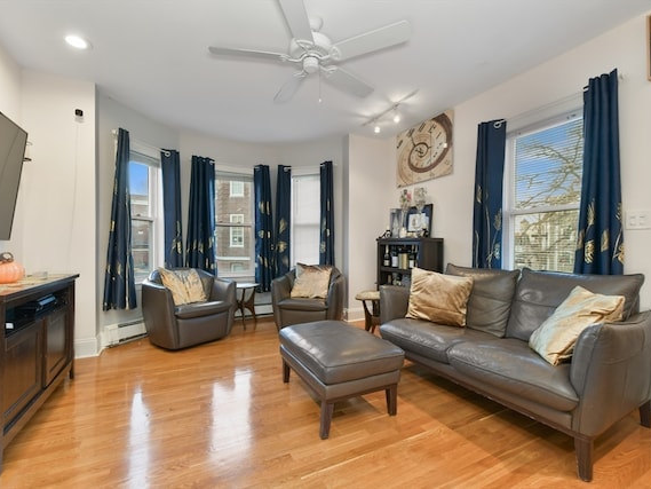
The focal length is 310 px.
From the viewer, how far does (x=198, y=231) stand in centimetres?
427

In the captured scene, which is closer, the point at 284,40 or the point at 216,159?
the point at 284,40

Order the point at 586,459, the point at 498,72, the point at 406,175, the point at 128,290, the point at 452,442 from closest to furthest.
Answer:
the point at 586,459 < the point at 452,442 < the point at 498,72 < the point at 128,290 < the point at 406,175

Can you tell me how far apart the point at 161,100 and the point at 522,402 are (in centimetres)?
405

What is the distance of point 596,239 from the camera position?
225 centimetres

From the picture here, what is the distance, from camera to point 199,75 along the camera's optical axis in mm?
2824

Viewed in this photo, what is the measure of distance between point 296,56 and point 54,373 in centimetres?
272

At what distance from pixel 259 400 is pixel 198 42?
267 cm

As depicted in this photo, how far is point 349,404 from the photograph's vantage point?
216 cm

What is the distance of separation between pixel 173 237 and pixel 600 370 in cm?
417

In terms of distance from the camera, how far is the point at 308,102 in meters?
3.35

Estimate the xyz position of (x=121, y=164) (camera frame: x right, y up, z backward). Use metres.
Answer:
(-2.17, 0.85, -3.34)

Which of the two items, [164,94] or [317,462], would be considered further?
[164,94]

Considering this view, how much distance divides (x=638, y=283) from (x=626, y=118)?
1.18m

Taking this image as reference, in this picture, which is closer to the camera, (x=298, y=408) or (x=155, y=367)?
(x=298, y=408)

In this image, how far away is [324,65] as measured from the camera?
233 cm

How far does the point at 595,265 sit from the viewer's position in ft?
7.38

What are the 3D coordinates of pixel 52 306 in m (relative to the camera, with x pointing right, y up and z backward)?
(-1.82, -0.41, -2.09)

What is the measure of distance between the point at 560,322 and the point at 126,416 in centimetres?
272

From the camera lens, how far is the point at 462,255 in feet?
11.2

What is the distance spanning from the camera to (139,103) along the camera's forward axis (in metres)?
3.44

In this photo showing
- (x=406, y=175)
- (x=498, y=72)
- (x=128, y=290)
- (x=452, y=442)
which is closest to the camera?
(x=452, y=442)

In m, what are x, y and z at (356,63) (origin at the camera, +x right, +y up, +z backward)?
(0.26, 1.50, -2.58)
